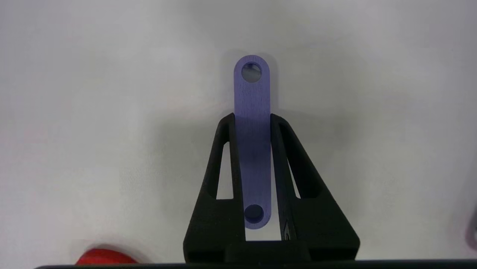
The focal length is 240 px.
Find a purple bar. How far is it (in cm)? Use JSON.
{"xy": [250, 92], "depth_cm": 11.2}
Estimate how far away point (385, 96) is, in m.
0.121
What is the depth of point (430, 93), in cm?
12.1
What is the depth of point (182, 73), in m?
0.123
